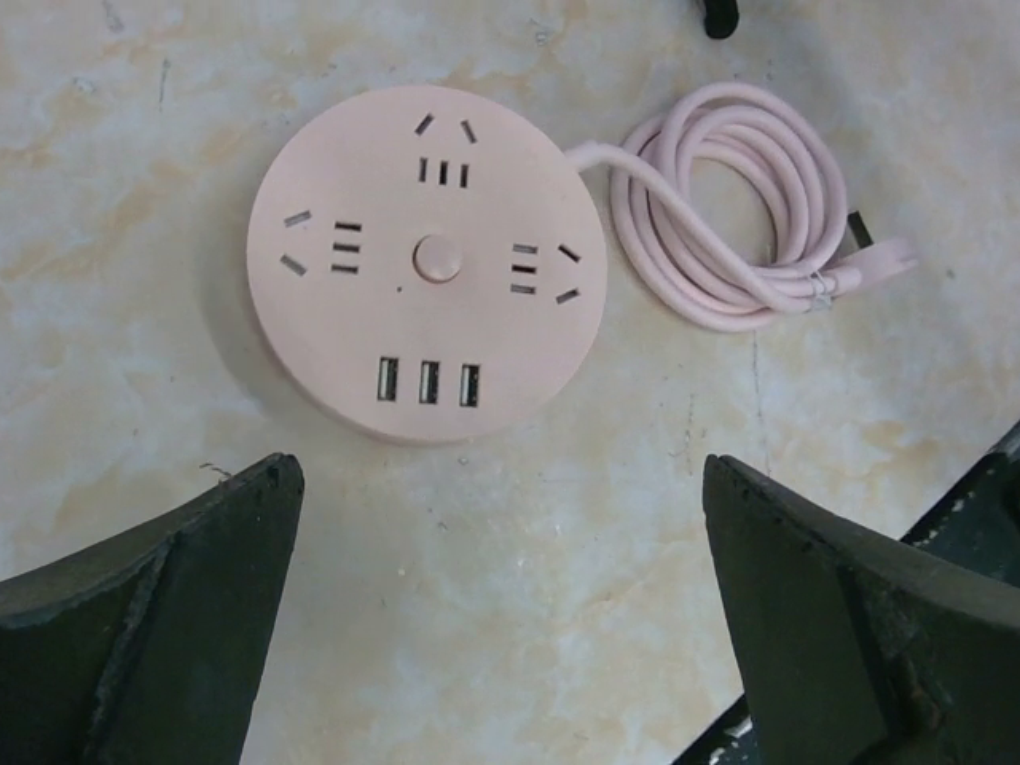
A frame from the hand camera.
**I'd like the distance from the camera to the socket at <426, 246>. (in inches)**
7.9 in

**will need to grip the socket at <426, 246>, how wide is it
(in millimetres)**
106 mm

